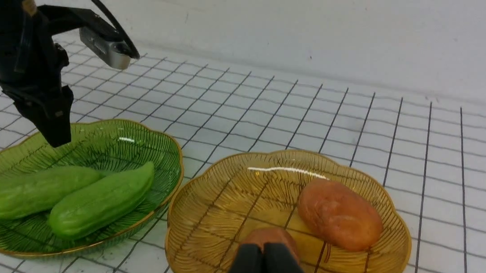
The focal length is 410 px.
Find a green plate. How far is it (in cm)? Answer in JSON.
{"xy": [114, 144], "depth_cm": 59.0}
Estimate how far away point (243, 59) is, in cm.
86.1
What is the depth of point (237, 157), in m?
0.529
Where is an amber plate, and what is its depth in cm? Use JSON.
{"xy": [235, 200], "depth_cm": 52.0}
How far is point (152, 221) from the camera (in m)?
0.493
